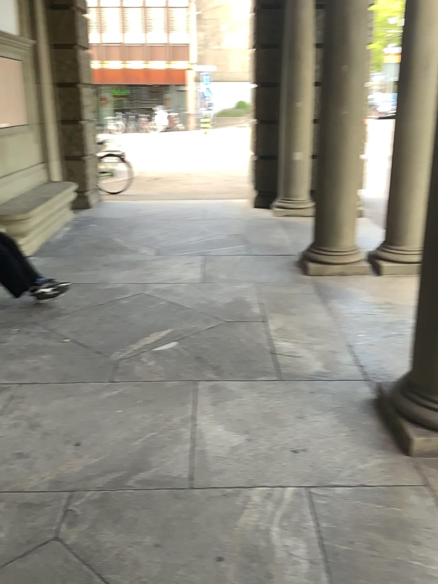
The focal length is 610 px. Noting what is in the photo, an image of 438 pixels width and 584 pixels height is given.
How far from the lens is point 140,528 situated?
231 centimetres

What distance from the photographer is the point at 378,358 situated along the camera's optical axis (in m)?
3.85

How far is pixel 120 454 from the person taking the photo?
2.80m

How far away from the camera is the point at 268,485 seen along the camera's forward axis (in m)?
2.57

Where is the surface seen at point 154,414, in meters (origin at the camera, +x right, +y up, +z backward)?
(-0.33, -0.63, -3.14)

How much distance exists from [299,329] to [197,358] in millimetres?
863

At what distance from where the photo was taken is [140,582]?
2060mm

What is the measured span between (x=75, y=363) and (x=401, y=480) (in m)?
2.05

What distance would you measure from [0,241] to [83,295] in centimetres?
75

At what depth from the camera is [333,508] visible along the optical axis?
7.96 ft

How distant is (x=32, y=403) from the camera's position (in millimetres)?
3266

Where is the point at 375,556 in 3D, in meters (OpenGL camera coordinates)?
(0.56, -0.94, -2.17)

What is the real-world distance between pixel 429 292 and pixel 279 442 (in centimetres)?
99

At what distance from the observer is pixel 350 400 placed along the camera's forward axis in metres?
3.29

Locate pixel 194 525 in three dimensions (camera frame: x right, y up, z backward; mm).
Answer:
(-94, -887, -2327)

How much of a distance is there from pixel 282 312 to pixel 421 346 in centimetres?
185

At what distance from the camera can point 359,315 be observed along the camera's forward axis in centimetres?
458
